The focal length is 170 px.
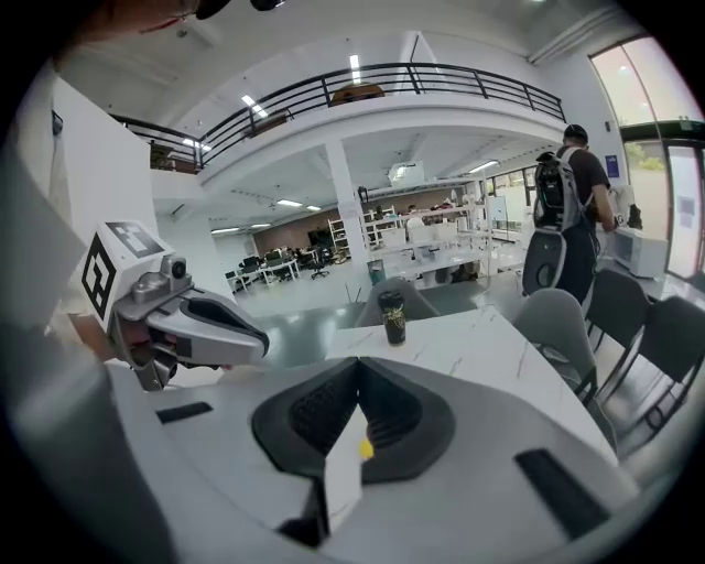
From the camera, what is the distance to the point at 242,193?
3.175 m

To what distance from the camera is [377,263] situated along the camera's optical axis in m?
2.277

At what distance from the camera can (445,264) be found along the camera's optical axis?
7.839 ft

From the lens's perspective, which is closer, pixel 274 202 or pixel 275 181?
pixel 275 181

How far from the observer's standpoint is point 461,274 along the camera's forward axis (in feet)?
8.501

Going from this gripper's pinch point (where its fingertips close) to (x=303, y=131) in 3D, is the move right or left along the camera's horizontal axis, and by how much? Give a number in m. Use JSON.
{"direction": "left", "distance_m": 0.735}

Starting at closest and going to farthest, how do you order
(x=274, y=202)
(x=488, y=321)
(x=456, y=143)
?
(x=488, y=321) → (x=456, y=143) → (x=274, y=202)

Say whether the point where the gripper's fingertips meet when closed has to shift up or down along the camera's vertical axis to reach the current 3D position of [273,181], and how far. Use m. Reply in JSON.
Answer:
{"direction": "up", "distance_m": 2.164}

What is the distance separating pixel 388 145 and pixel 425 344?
142.04 inches

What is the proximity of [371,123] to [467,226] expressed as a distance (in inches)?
86.43

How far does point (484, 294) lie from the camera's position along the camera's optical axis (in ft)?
6.754

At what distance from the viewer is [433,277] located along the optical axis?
2.743m

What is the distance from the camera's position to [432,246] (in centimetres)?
241.5

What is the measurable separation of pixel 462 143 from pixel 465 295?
3.497m

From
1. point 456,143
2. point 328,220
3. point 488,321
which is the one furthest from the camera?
point 328,220

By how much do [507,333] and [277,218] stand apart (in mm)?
6531

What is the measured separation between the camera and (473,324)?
533mm

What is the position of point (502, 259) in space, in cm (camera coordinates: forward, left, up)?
(322.4, -352.3, 43.6)

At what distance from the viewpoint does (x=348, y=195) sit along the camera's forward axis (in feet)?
6.922

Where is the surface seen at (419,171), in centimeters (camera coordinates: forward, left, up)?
(198.3, -86.2, 146.9)

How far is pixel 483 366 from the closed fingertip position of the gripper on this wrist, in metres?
0.490

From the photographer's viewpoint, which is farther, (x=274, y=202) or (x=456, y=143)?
(x=274, y=202)

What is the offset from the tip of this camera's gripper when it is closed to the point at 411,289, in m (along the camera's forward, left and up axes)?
(0.874, -0.341, -0.018)

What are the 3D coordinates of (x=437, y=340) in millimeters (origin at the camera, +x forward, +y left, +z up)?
(518, -279, -219)

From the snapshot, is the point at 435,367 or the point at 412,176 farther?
the point at 412,176

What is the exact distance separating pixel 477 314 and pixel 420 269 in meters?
1.928

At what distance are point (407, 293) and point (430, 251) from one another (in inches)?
69.53
